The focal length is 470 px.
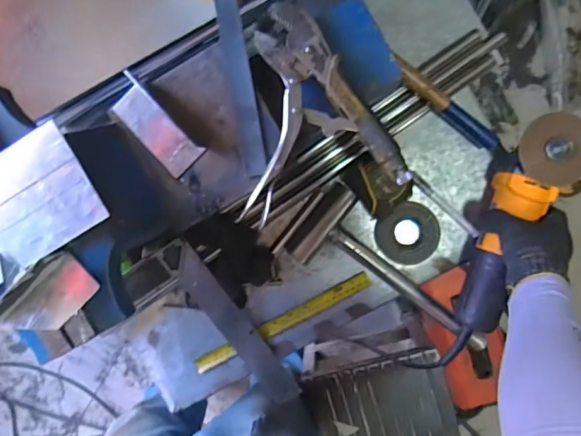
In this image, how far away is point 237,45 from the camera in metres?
0.47

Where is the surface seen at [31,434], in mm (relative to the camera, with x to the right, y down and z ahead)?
(-711, 594, 1288)

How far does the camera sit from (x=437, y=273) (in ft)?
2.21

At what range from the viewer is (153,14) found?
24.93 inches

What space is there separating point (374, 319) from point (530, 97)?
0.66 meters

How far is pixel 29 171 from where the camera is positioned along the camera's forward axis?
16.71 inches

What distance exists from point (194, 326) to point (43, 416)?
0.89 meters

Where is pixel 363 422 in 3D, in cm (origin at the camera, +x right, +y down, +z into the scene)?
(13.0, 36.4, 85.3)

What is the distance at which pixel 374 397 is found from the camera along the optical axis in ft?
2.77

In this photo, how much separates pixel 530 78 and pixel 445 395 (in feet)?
2.56

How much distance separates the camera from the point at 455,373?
1.03 metres

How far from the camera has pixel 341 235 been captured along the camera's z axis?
648mm

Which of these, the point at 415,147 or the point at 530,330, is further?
the point at 415,147

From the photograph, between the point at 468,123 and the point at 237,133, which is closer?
the point at 237,133

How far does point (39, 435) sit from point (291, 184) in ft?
3.67

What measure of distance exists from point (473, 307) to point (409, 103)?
0.28m

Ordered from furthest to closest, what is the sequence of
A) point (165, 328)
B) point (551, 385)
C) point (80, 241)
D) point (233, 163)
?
point (165, 328), point (233, 163), point (80, 241), point (551, 385)

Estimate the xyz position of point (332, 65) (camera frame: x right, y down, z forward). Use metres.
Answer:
(0.042, -0.153, 0.475)

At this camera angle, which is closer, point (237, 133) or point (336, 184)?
point (237, 133)

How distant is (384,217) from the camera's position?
63.6 centimetres

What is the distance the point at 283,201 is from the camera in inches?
26.39

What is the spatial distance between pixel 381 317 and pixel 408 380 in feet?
1.24

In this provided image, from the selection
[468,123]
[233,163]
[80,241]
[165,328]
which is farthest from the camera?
[165,328]
